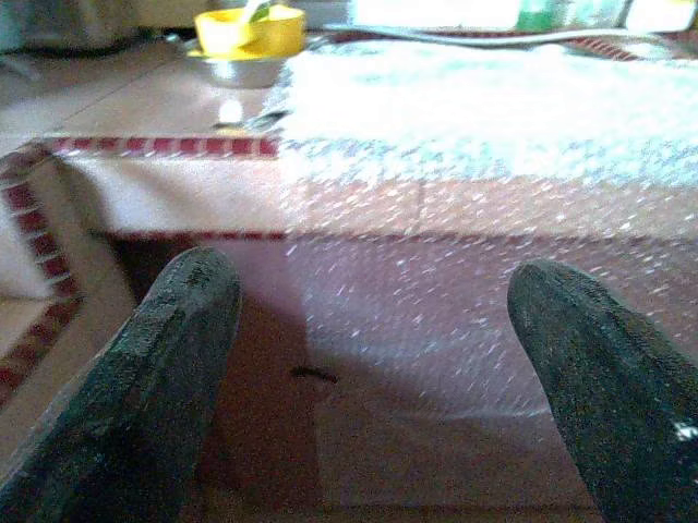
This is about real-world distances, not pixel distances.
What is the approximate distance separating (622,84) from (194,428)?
40.1 cm

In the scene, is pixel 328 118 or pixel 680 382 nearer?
pixel 680 382

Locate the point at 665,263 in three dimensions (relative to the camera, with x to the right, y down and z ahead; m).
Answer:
(0.250, 0.002, 0.350)

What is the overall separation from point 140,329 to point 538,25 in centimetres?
84.2

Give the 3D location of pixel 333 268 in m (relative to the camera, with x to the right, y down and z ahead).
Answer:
(-0.015, 0.006, 0.367)

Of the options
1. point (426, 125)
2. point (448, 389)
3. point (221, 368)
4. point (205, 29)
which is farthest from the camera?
point (448, 389)

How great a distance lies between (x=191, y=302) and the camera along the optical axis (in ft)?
0.25

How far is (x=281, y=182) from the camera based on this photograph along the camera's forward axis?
0.33m

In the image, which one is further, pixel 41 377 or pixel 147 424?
pixel 41 377

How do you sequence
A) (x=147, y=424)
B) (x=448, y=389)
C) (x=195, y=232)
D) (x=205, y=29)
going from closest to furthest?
(x=147, y=424), (x=195, y=232), (x=205, y=29), (x=448, y=389)

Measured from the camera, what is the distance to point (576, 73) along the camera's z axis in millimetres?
364

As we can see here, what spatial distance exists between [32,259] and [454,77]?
0.36 m

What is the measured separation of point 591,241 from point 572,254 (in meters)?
0.02

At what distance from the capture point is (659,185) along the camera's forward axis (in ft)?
0.99

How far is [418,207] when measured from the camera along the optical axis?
321mm

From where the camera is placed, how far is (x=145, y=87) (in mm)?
448

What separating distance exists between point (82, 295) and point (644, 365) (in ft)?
1.30

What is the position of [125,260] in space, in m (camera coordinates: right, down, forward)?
(-0.213, 0.000, 0.417)

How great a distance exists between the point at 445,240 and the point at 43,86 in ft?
1.44

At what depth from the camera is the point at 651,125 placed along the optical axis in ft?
1.02

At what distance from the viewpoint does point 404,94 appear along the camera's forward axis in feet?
1.12

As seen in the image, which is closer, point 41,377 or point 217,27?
point 41,377

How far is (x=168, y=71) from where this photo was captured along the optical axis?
0.50m
